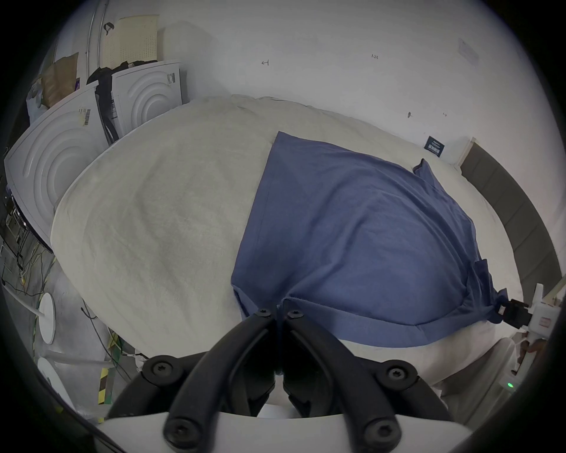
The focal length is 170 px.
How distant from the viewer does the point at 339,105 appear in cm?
84.4

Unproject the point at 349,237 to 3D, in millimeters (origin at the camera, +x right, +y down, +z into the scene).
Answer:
(95, 15, 229)

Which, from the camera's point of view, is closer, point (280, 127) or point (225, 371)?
point (225, 371)

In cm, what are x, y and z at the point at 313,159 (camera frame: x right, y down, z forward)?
(6.8, -15.2, 35.5)

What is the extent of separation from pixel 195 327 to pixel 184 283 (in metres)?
0.052

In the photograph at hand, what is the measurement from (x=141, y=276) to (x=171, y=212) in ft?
0.354

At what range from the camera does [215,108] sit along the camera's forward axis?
1.903 feet

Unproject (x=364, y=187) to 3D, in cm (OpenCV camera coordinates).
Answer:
(16.6, -8.2, 31.2)

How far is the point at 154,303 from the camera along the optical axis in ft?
0.471

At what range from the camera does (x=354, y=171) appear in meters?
0.348

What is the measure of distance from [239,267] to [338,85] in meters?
1.139

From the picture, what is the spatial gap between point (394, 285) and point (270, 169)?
0.286 m

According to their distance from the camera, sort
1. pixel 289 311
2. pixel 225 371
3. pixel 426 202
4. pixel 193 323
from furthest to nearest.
pixel 426 202, pixel 193 323, pixel 289 311, pixel 225 371

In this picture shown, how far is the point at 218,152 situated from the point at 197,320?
33.1cm

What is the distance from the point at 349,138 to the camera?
50.6cm

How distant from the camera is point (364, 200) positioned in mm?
284

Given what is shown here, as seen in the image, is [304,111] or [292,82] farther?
[292,82]

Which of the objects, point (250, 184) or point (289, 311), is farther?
point (250, 184)

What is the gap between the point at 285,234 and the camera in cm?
22.2

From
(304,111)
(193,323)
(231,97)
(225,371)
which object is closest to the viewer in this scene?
(225,371)

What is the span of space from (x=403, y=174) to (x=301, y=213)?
1.188 ft

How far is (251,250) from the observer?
202mm

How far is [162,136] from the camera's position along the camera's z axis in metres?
0.388
